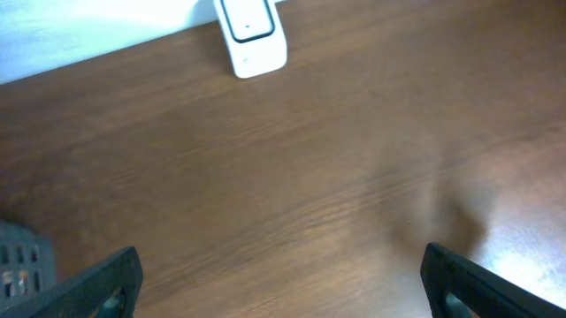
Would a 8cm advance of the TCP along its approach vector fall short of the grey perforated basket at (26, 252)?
yes
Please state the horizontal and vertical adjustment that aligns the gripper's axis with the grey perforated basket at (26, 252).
The gripper should go 31.8cm to the left and 18.5cm down.
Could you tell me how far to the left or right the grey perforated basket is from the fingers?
For the grey perforated basket: 31.8cm to the left.
